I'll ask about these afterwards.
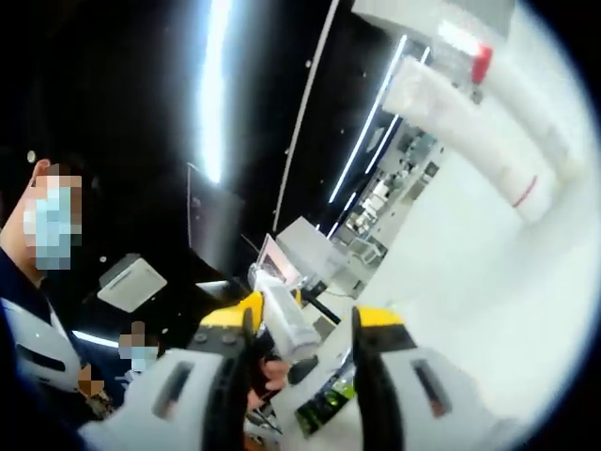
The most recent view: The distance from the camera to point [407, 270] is 0.38 m.
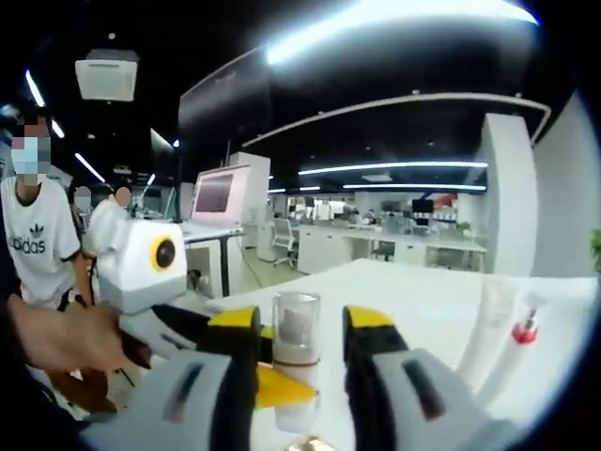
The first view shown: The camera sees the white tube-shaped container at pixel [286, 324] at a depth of 0.13 m.
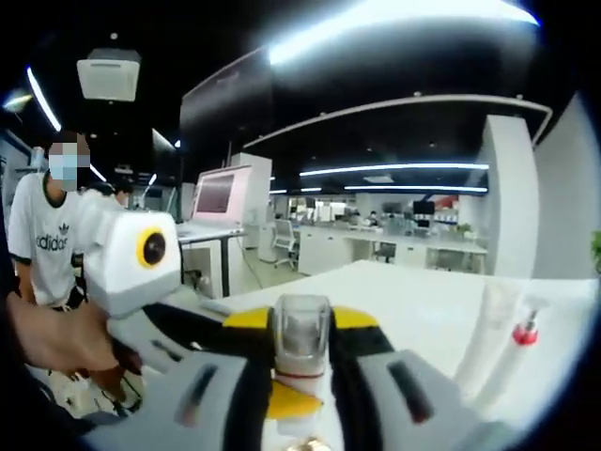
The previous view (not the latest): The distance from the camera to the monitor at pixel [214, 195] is 0.74 m.
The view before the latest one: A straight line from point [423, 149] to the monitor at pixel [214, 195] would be 4.20 m long.
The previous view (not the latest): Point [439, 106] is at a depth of 1.94 m.
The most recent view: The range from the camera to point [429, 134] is 2.73 m.
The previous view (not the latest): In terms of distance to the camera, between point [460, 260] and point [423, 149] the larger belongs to point [423, 149].
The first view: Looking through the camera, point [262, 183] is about 3.48 m away.
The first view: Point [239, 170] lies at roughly 2.84 m from the camera.
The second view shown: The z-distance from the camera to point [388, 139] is 3.36 m.
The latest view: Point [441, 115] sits 2.07 m from the camera.
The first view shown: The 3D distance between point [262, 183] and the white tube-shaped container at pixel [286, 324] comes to 3.50 m.
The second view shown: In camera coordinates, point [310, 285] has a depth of 0.67 m.
